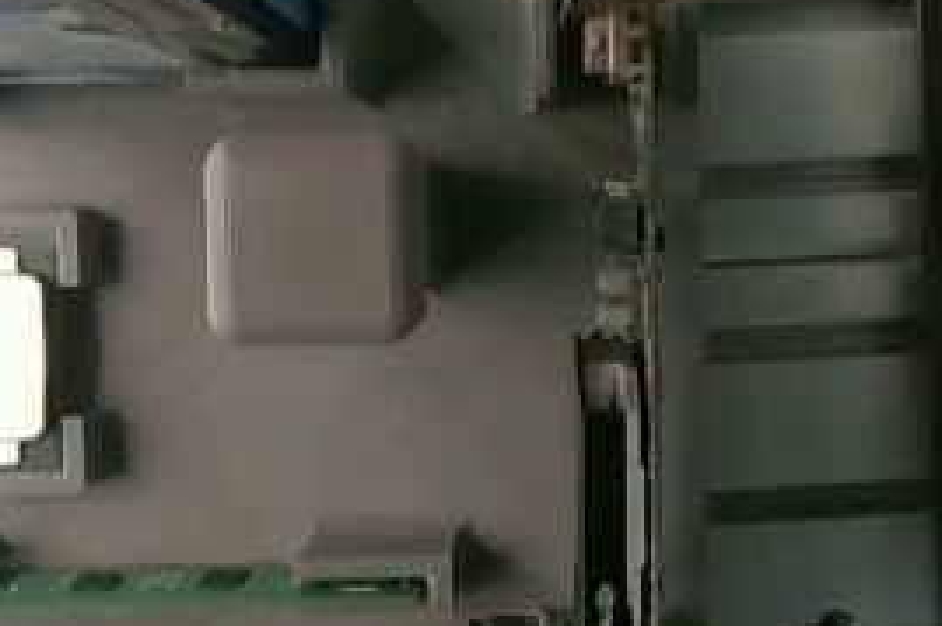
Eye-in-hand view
Input: Could you tell me whether the holder would fit into a gap 7cm wide?
Output: yes
Input: Can you measure the gpu at (607,578) to the holder at (316,236)? No need to be exact.
Output: roughly 10cm
Input: Find the depth of the gpu. No need to be exact.
Output: roughly 26cm
